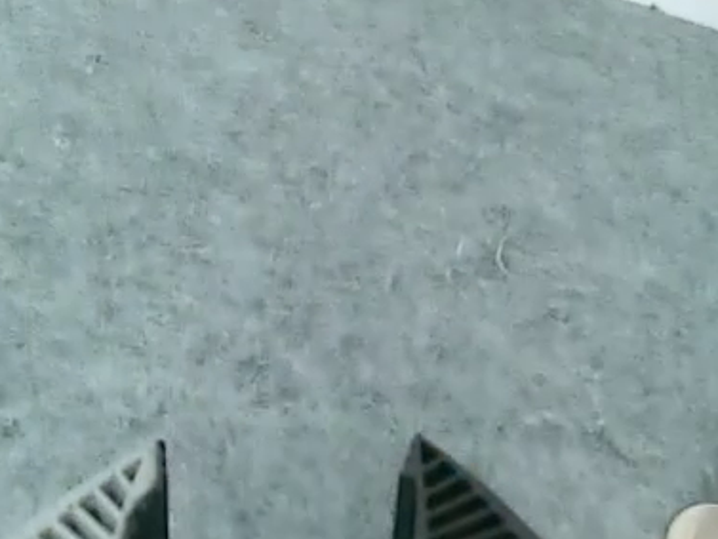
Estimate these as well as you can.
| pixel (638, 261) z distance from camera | 11 inches |
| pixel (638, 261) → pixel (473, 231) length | 2 inches |
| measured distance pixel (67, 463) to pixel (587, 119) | 8 inches |
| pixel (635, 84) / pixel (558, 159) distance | 2 inches |
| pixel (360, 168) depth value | 10 inches |
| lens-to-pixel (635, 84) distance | 12 inches |
